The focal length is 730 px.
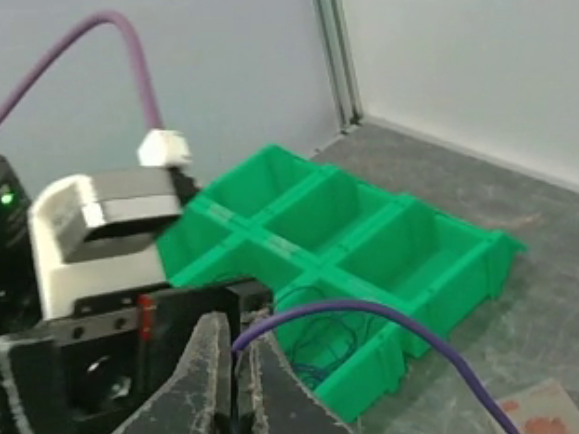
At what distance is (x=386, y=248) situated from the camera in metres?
0.792

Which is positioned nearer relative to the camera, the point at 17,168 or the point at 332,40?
the point at 17,168

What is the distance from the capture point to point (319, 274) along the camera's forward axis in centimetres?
74.0

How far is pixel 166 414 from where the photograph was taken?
92 millimetres

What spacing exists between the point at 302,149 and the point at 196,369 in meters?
1.049

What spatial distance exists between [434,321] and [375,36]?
1.640 feet

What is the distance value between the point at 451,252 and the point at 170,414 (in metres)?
0.765

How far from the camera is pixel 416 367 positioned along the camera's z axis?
71.9 cm

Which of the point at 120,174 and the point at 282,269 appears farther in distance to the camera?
the point at 282,269

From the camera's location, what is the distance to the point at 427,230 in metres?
0.825

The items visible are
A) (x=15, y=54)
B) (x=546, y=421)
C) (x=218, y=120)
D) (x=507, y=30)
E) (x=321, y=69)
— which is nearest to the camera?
(x=546, y=421)

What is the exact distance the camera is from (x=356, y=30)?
3.541ft

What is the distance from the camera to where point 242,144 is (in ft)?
3.534

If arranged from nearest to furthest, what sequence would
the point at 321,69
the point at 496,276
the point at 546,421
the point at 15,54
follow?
the point at 546,421 → the point at 496,276 → the point at 15,54 → the point at 321,69

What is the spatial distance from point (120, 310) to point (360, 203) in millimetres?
626

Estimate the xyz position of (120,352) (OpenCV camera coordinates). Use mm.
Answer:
(-74, 60, 314)

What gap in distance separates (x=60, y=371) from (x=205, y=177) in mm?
794

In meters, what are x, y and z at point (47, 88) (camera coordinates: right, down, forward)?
(-0.290, -0.154, 0.860)

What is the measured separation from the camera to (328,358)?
2.433ft

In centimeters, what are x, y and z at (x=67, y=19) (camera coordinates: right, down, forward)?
(-26.1, -23.2, 84.8)

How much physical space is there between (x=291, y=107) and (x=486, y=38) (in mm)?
318

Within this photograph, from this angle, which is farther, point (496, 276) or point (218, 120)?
point (218, 120)

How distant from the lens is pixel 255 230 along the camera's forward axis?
2.710 ft
